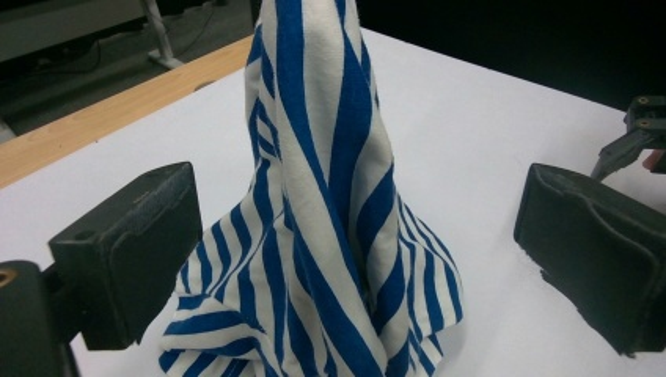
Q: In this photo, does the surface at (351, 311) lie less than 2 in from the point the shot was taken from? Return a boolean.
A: false
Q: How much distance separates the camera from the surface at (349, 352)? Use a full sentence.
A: The camera's distance to the surface at (349, 352) comes out to 4.2 in.
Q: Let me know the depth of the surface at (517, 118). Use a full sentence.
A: The surface at (517, 118) has a depth from the camera of 15.2 in.
